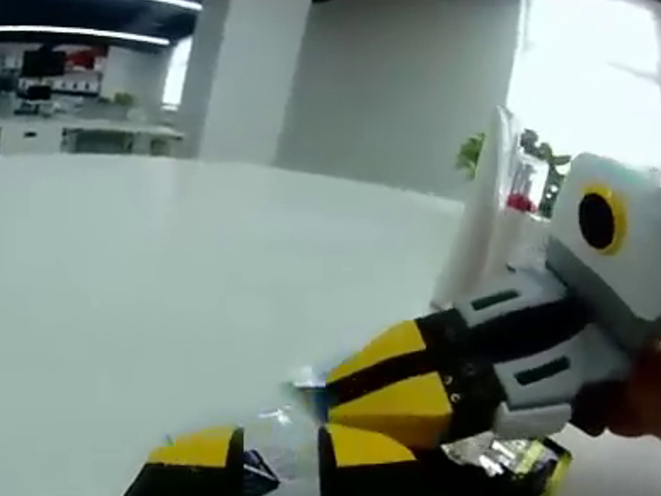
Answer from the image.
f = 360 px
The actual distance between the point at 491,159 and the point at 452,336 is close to five inches.
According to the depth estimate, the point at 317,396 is seven inches from the camera.
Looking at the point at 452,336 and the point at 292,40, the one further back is the point at 292,40.
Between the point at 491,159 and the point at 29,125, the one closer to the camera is the point at 491,159.
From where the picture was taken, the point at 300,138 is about one hundred thirty-five inches away.
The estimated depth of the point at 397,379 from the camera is five inches.
